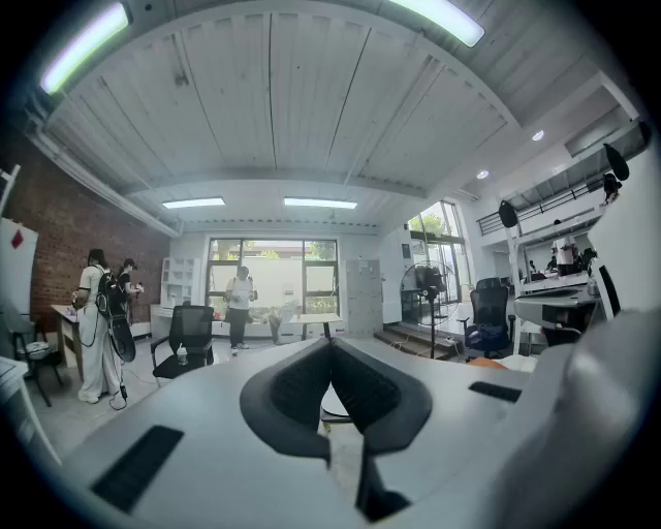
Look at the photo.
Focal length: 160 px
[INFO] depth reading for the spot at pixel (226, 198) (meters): 3.52
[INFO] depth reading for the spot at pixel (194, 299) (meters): 3.97
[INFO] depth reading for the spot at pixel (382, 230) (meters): 6.01
